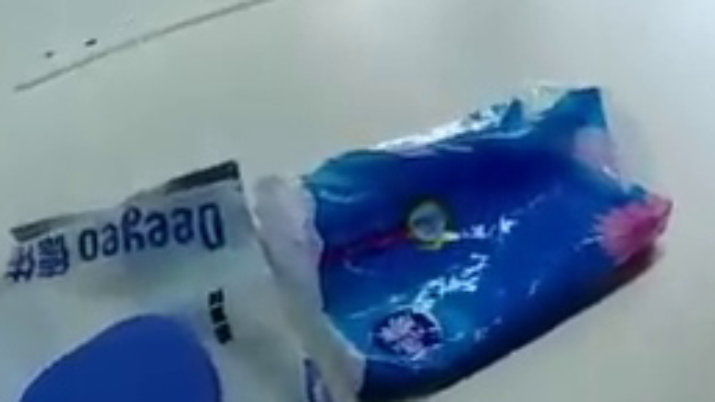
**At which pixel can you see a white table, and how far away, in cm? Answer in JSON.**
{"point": [555, 23], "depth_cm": 37.0}

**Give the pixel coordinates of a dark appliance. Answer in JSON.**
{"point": null}

